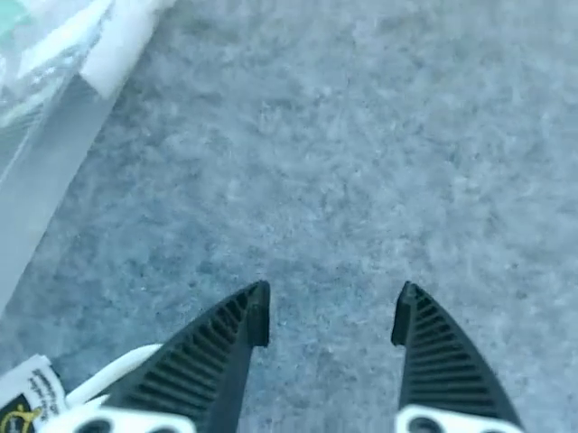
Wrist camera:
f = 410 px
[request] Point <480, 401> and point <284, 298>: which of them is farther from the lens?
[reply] point <284, 298>
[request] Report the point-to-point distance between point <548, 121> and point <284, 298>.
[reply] around 11.9 centimetres
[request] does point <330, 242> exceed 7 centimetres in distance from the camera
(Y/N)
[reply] Y
